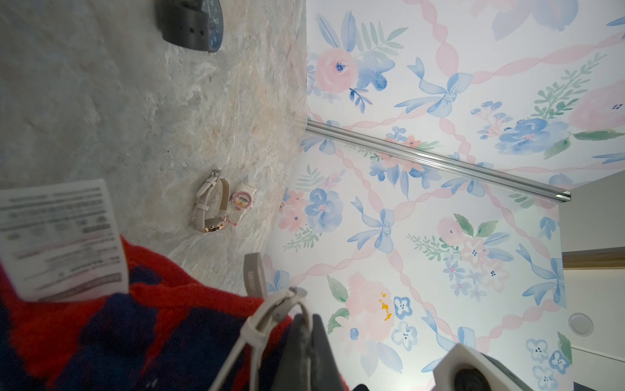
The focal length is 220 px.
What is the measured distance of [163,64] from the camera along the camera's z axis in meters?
0.16

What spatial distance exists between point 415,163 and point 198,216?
0.77m

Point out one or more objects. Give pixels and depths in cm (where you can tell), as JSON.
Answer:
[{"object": "rose-gold case", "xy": [214, 228], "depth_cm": 25.8}, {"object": "small pink digital watch", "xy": [242, 201], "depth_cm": 33.5}, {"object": "white care tag", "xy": [60, 237]}]

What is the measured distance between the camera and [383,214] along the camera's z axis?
2.461 ft

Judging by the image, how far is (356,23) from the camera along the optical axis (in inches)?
18.35

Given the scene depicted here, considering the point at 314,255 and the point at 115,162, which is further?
the point at 314,255

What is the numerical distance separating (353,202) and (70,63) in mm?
709

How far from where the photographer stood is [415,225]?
74.0 cm

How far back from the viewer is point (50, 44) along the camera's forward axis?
10.3 cm

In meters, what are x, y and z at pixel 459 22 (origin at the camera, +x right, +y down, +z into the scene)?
(0.290, -0.318, 0.418)

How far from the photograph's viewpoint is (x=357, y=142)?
2.594ft

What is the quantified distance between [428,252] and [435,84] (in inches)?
18.49

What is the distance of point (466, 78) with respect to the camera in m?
0.51

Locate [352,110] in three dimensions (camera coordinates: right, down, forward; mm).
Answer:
(140, -265, 696)

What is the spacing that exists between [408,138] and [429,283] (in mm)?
445

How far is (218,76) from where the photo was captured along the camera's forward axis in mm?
230
